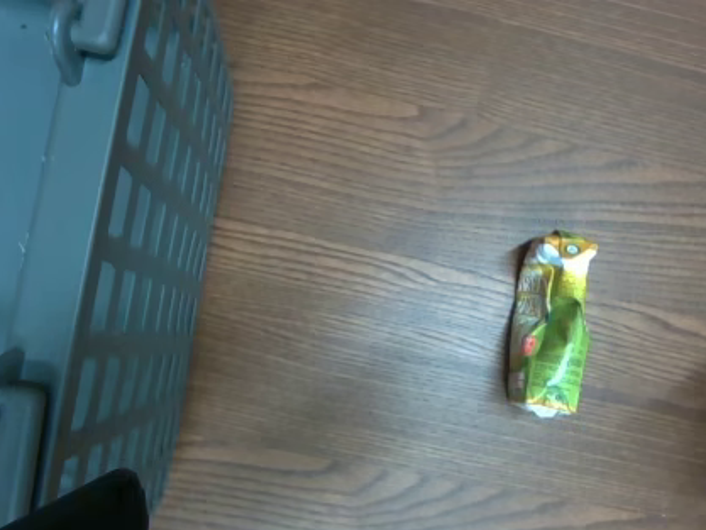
If you pull the grey plastic basket seen at 56,136 toward the centre of the photo, on which side of it are you, left or right?
=> Right
After a top-bottom mirror of this image, would the part of the grey plastic basket seen at 56,136 sit in the left or right half?
=> Left
